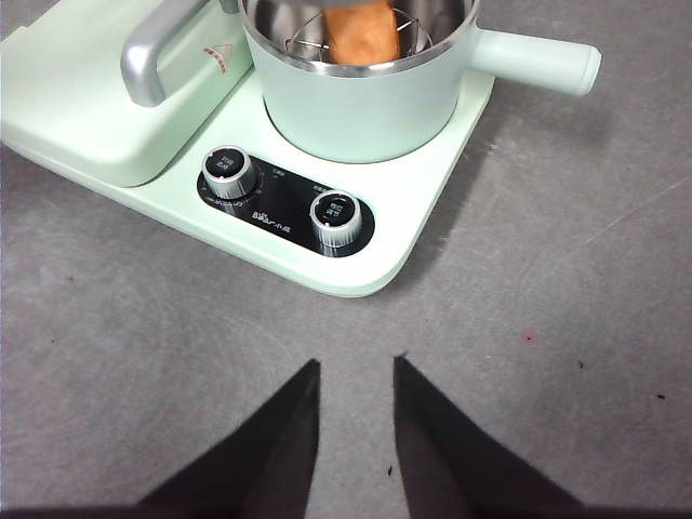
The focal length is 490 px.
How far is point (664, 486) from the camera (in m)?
0.298
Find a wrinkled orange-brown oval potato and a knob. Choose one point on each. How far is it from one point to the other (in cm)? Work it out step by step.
Wrinkled orange-brown oval potato: pixel (363, 38), depth ≈ 31.7 cm
Knob: pixel (229, 173), depth ≈ 32.9 cm
Difference in the image plane ≈ 12.4 cm
Depth difference = 32.9 - 31.7 = 1.2 cm
Distance = sqrt(difference in the image plane^2 + depth difference^2) = sqrt(12.4^2 + 1.2^2) = 12.5 cm
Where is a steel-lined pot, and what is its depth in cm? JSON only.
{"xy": [349, 114], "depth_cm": 31.3}
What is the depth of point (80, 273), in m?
0.383
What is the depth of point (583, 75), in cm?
30.7
